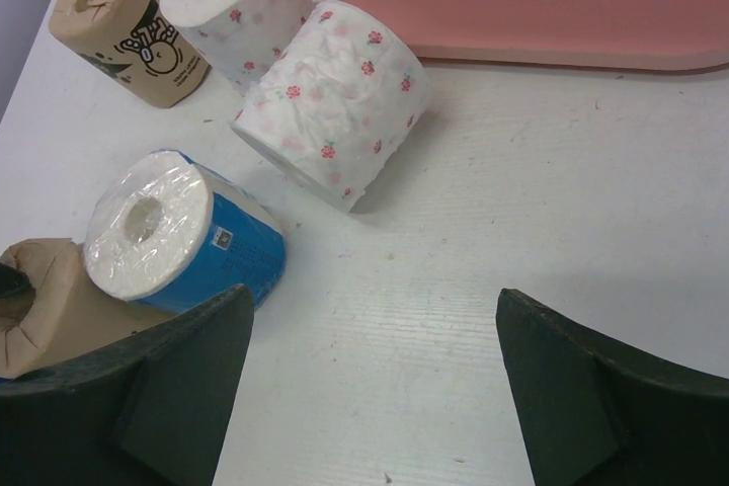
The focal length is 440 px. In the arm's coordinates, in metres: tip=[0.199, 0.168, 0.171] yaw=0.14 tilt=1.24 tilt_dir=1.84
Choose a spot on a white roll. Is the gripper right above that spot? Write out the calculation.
White roll: at (339, 100)
Spot straight below the gripper: (464, 348)
Offset right in the picture ≈ -0.056 m
Offset up in the picture ≈ 0.154 m
Picture right, in the arm's axes = (cos(yaw), sin(yaw)) = (cos(0.14), sin(0.14)) = (0.990, 0.140)
Picture up, in the arm's axes = (-sin(yaw), cos(yaw)) = (-0.140, 0.990)
Move = offset right × picture right + offset up × picture up = -0.056 × (0.990, 0.140) + 0.154 × (-0.140, 0.990) = (-0.077, 0.145) m
Goal = tip + move = (0.199, 0.168) + (-0.077, 0.145) = (0.122, 0.313) m
Length of the move = √((-0.077)² + 0.145²) = 0.164 m
Lined up (within 0.02 m)? 0.164 ≥ 0.02, so no
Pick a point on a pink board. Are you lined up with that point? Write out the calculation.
Pink board: at (634, 34)
Spot straight below the gripper: (464, 348)
Offset right in the picture ≈ 0.138 m
Offset up in the picture ≈ 0.206 m
Picture right, in the arm's axes = (cos(yaw), sin(yaw)) = (cos(0.14), sin(0.14)) = (0.990, 0.140)
Picture up, in the arm's axes = (-sin(yaw), cos(yaw)) = (-0.140, 0.990)
Move = offset right × picture right + offset up × picture up = 0.138 × (0.990, 0.140) + 0.206 × (-0.140, 0.990) = (0.108, 0.223) m
Goal = tip + move = (0.199, 0.168) + (0.108, 0.223) = (0.307, 0.391) m
Length of the move = √(0.108² + 0.223²) = 0.248 m
Lined up (within 0.02 m)? 0.248 ≥ 0.02, so no
